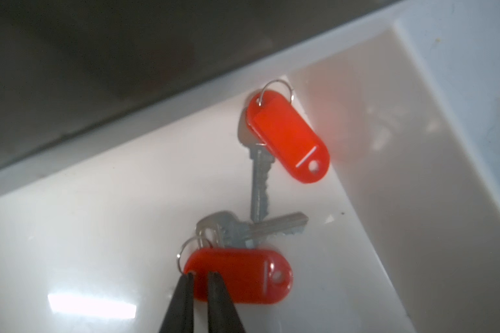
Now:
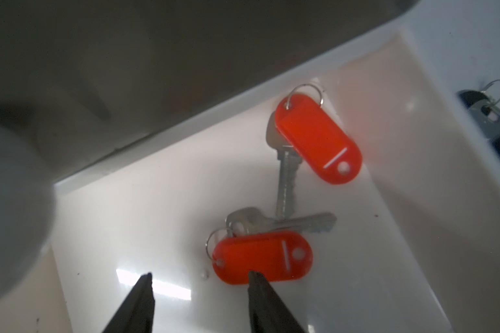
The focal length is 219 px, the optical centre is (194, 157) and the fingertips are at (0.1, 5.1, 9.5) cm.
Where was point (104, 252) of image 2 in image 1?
[33, 283]
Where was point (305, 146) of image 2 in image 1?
[278, 144]
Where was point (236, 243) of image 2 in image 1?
[210, 255]
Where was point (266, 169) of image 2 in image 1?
[239, 169]
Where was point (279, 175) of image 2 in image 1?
[252, 175]
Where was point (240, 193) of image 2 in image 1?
[211, 197]
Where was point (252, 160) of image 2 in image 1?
[223, 160]
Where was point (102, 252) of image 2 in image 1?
[30, 285]
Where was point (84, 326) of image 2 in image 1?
out of view
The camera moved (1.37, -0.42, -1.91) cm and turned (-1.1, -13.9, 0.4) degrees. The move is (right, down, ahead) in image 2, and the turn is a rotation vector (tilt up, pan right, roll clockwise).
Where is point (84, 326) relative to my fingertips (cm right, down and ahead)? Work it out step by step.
Same point in image 1: out of view, so can't triangulate
Depth ≈ 15.0 cm
Right of the camera ≈ -7.6 cm
Down from the camera ≈ 10.8 cm
From the fingertips = (right, down, depth) − fingertips = (-7.6, 10.8, 15.0) − (0.1, 5.1, 9.5) = (-7.7, 5.7, 5.5) cm
Between the fingers? no
